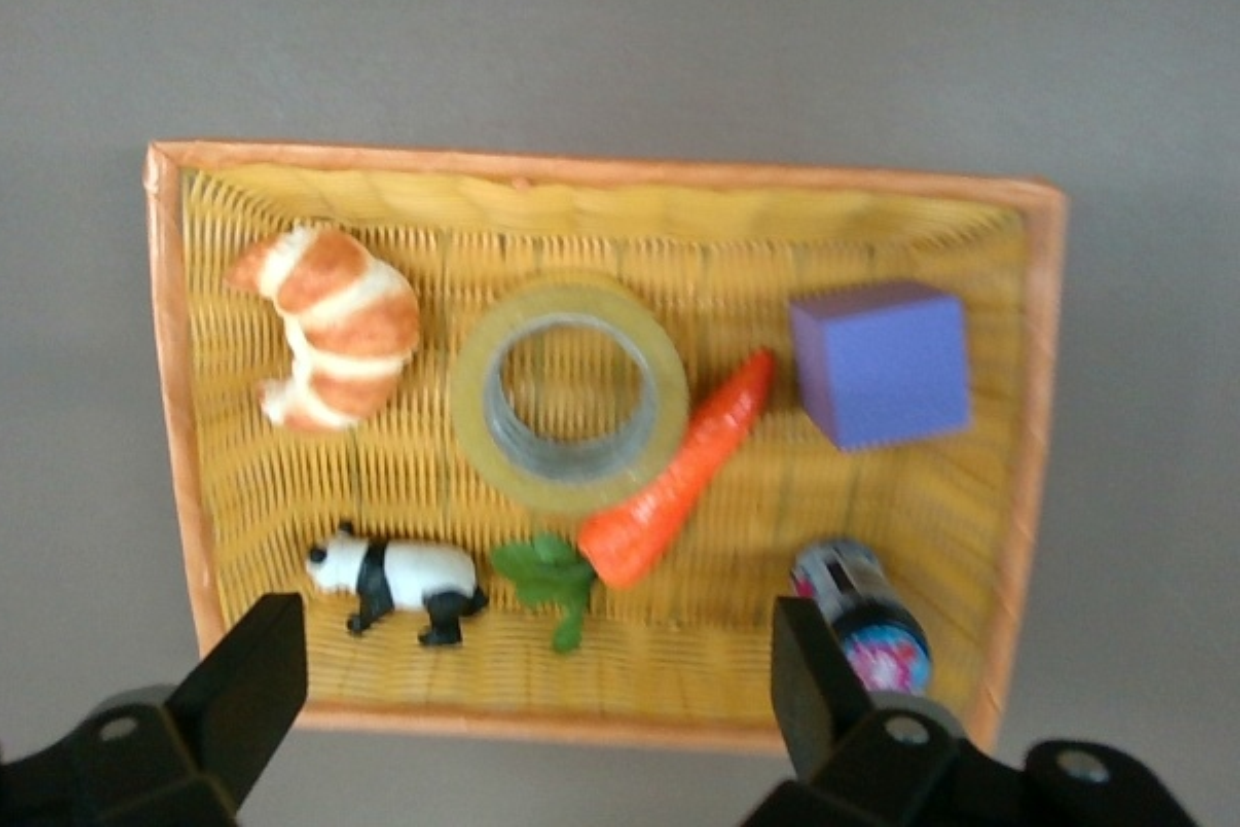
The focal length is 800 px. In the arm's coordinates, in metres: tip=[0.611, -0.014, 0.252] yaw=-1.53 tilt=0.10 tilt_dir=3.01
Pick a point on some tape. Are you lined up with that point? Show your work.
Tape: pixel (548, 476)
Where the gripper would land: (576, 371)
Gap right in the image ≈ -0.014 m
Gap up in the image ≈ -0.042 m
Image right, in the arm's axes = (cos(yaw), sin(yaw)) = (cos(-1.53), sin(-1.53)) = (0.041, -0.999)
Image up, in the arm's axes = (-sin(yaw), cos(yaw)) = (0.999, 0.041)
Move = gap right × image right + gap up × image up = -0.014 × (0.041, -0.999) + (-0.042) × (0.999, 0.041) = (-0.043, 0.012) m
Target = tip + move = (0.611, -0.014) + (-0.043, 0.012) = (0.568, -0.002) m
Length of the move = √((-0.043)² + 0.012²) = 0.045 m
Lined up (within 0.02 m)? 0.045 ≥ 0.02, so no
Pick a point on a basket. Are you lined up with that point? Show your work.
Basket: pixel (716, 241)
Where the gripper would land: (576, 371)
Gap right in the image ≈ 0.072 m
Gap up in the image ≈ 0.066 m
Image right, in the arm's axes = (cos(yaw), sin(yaw)) = (cos(-1.53), sin(-1.53)) = (0.041, -0.999)
Image up, in the arm's axes = (-sin(yaw), cos(yaw)) = (0.999, 0.041)
Move = gap right × image right + gap up × image up = 0.072 × (0.041, -0.999) + 0.066 × (0.999, 0.041) = (0.069, -0.069) m
Target = tip + move = (0.611, -0.014) + (0.069, -0.069) = (0.680, -0.083) m
Length of the move = √(0.069² + (-0.069)²) = 0.098 m
Lined up (within 0.02 m)? 0.098 ≥ 0.02, so no
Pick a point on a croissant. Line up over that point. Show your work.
Croissant: pixel (346, 307)
Where the gripper would land: (576, 371)
Gap right in the image ≈ -0.102 m
Gap up in the image ≈ 0.043 m
Image right, in the arm's axes = (cos(yaw), sin(yaw)) = (cos(-1.53), sin(-1.53)) = (0.041, -0.999)
Image up, in the arm's axes = (-sin(yaw), cos(yaw)) = (0.999, 0.041)
Move = gap right × image right + gap up × image up = -0.102 × (0.041, -0.999) + 0.043 × (0.999, 0.041) = (0.039, 0.104) m
Target = tip + move = (0.611, -0.014) + (0.039, 0.104) = (0.650, 0.090) m
Length of the move = √(0.039² + 0.104²) = 0.111 m
Lined up already (within 0.02 m)? 0.111 ≥ 0.02, so no
